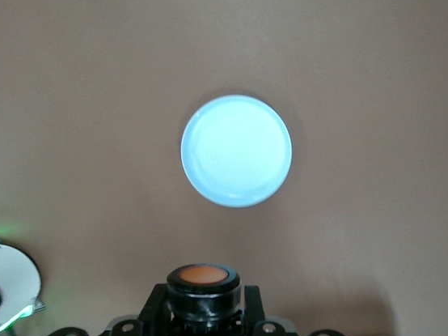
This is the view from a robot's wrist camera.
Side to side, the width of the blue plate is about 7.4 in.
For the orange switch versus the blue plate, closer to the camera is the orange switch.
